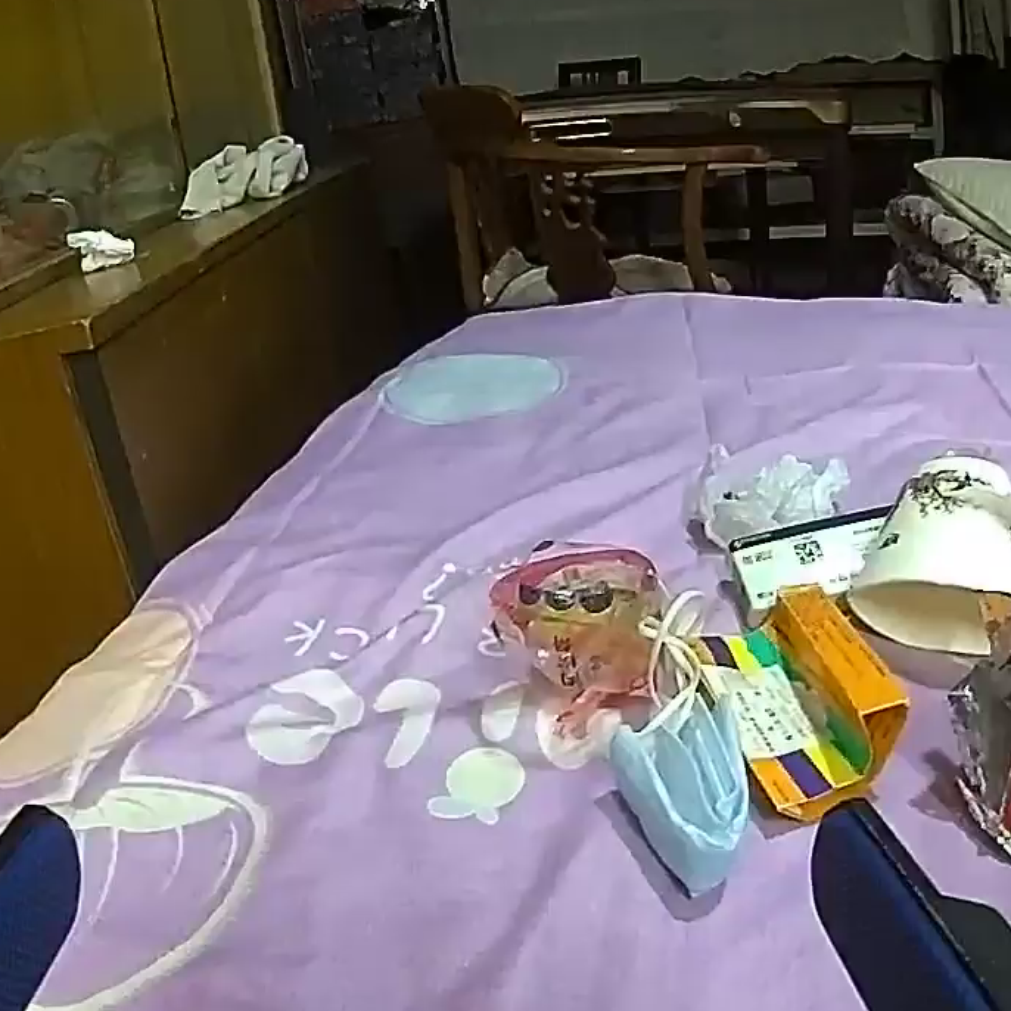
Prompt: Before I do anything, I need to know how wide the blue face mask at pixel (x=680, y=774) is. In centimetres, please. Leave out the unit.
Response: 4.2

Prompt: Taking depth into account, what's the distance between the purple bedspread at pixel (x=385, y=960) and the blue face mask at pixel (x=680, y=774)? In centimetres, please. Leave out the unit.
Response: 12.2

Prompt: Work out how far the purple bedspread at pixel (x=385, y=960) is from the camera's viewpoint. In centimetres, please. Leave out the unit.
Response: 28.8

